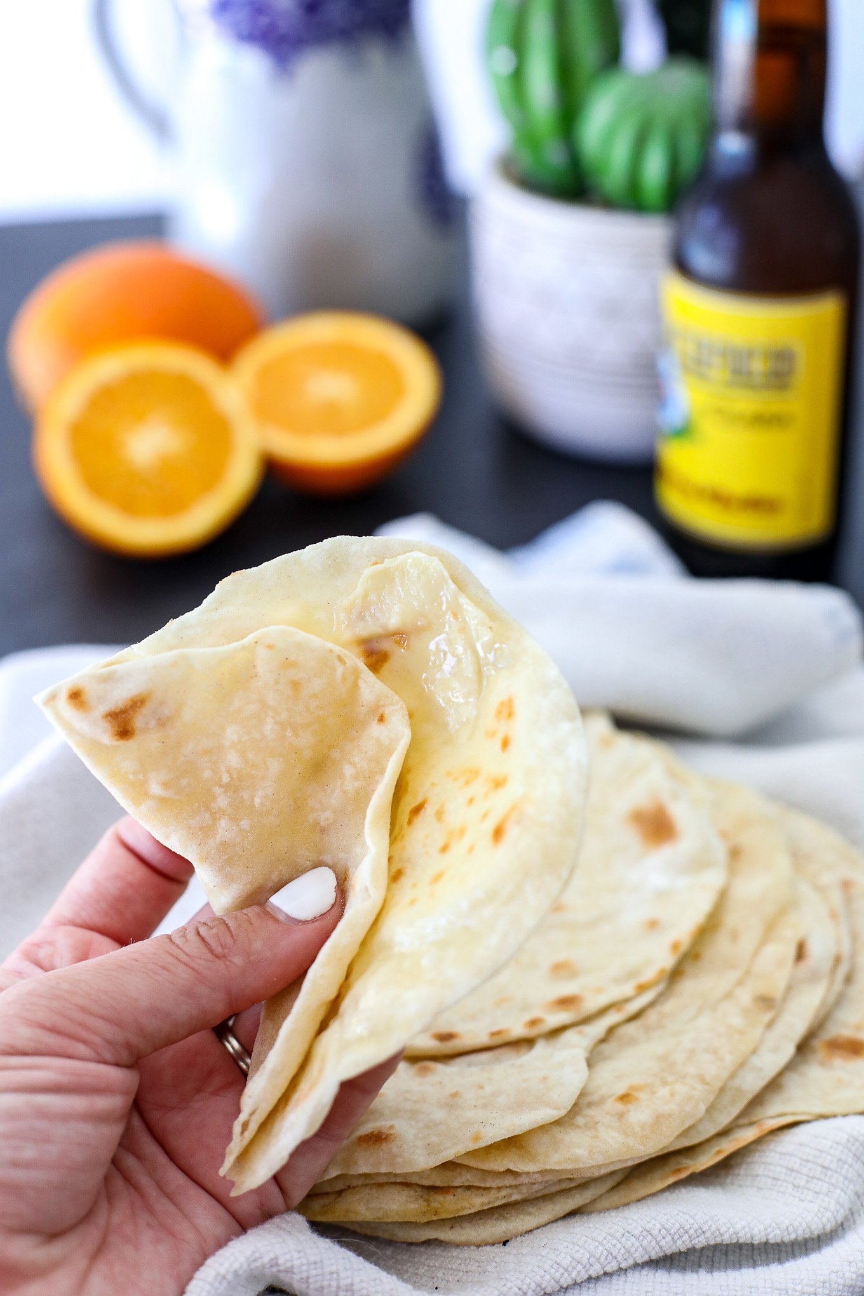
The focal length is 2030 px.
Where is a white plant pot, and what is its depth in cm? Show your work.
Position in the image: (569, 316)
Opposite edges: (499, 166), (613, 459)
Span in pixels = √((613 − 499)² + (459 − 166)²) = 314 px
Actual span ≈ 11.8 cm
Depth = focal length × actual span ÷ span in pixels = 2030 × 11.8 ÷ 314 = 76.3 cm
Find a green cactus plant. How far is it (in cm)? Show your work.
Position in the image: (644, 134)
Opposite edges: (605, 200), (689, 58)
Span in pixels = √((689 − 605)² + (200 − 58)²) = 165 px
Actual span ≈ 5.8 cm
Depth = focal length × actual span ÷ span in pixels = 2030 × 5.8 ÷ 165 = 71.4 cm
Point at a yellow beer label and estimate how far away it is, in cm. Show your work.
Position in the image: (750, 415)
Opposite edges: (748, 298), (753, 547)
Span in pixels = √((753 − 748)² + (547 − 298)²) = 249 px
Actual span ≈ 8.6 cm
Depth = focal length × actual span ÷ span in pixels = 2030 × 8.6 ÷ 249 = 70.1 cm
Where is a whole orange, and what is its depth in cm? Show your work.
Position in the image: (123, 312)
Opposite edges: (9, 336), (243, 289)
Span in pixels = √((243 − 9)² + (336 − 289)²) = 239 px
Actual span ≈ 9.2 cm
Depth = focal length × actual span ÷ span in pixels = 2030 × 9.2 ÷ 239 = 78.1 cm
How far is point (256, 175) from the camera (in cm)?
80.6
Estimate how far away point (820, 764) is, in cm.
62.1
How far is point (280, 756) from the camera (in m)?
0.49
